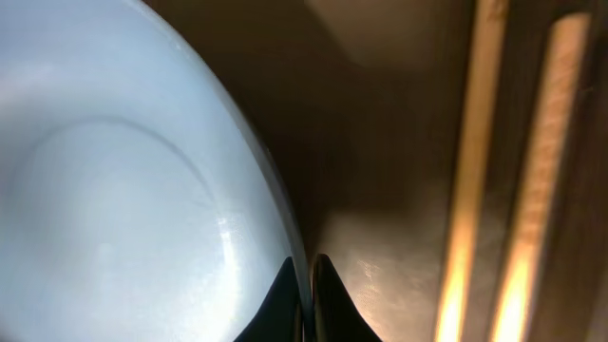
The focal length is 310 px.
(1) does the surface at x=163, y=172 sit further than 2.6 in away from the lens
True or false?
Solution: true
(2) Compute the depth of the surface at x=234, y=230 in camera coordinates.
Solution: 4.8 in
(3) What is the range offset of the surface at x=50, y=294 behind the surface at x=571, y=199?
Solution: 1.6 in
(4) Give me the range from the camera to the surface at x=94, y=91.
Solution: 4.9 in
(5) Is the gap between the camera and the surface at x=572, y=301 smaller than 9.3 in? True or false?
Solution: true
